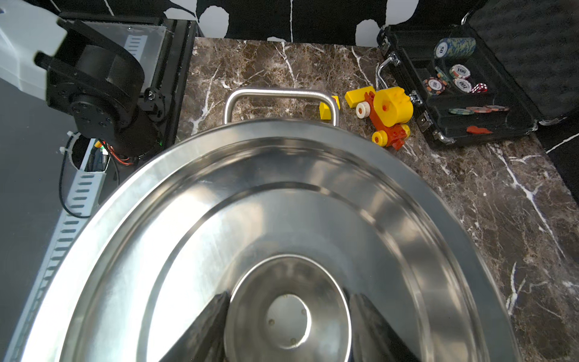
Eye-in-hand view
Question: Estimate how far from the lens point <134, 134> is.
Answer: 276 mm.

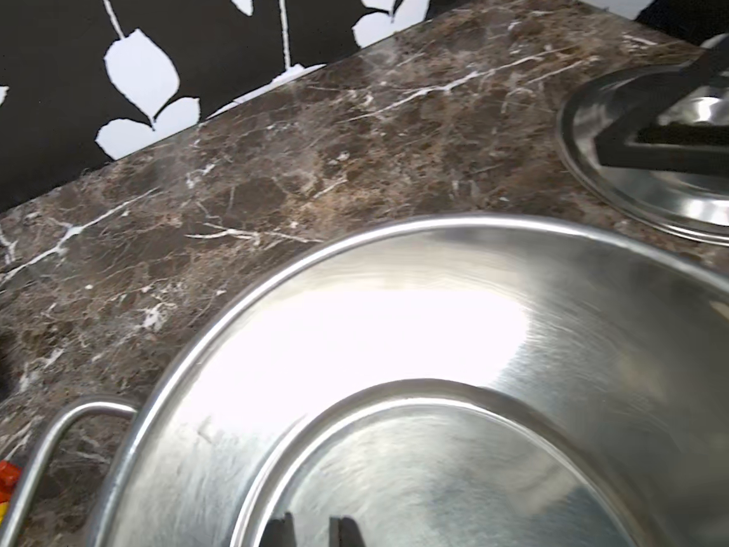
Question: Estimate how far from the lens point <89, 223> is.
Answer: 439 mm.

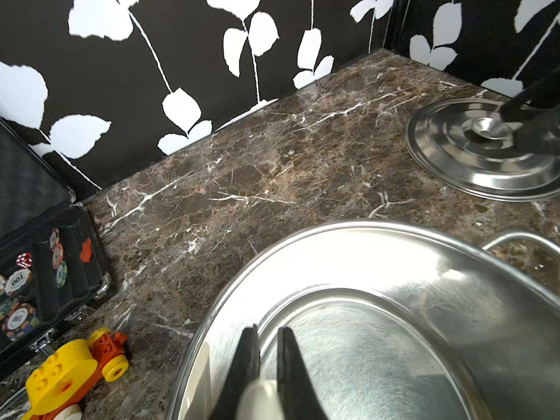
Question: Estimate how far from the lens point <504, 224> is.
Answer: 367 mm.

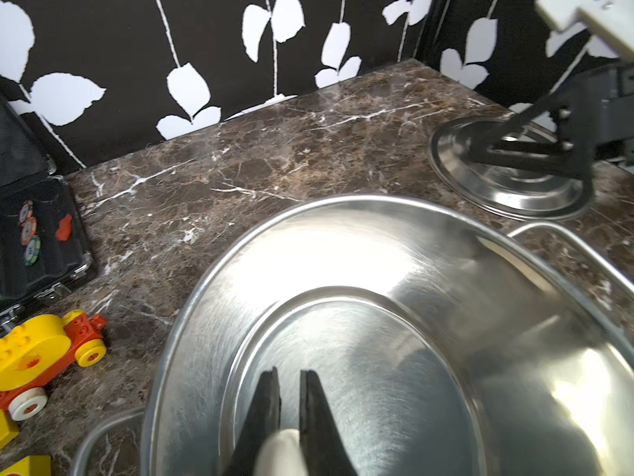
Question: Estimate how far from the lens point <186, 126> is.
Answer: 549 mm.

